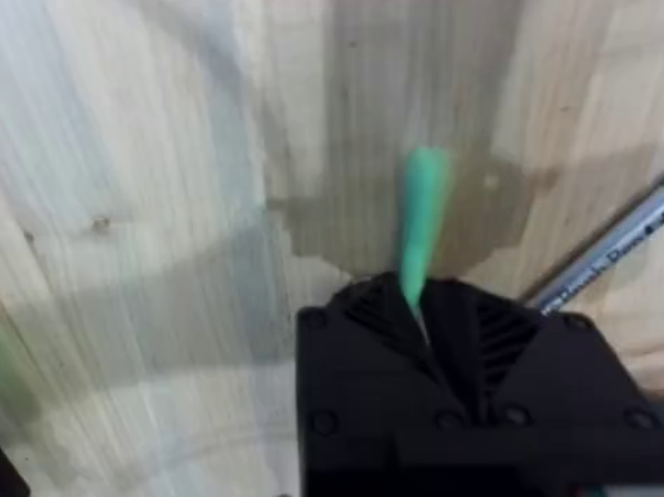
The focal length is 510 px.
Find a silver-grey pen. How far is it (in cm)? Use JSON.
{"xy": [621, 245], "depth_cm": 19.5}
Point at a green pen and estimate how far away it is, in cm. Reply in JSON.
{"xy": [424, 217], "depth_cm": 18.7}
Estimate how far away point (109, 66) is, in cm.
15.4
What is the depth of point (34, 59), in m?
0.151
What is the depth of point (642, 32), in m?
0.158
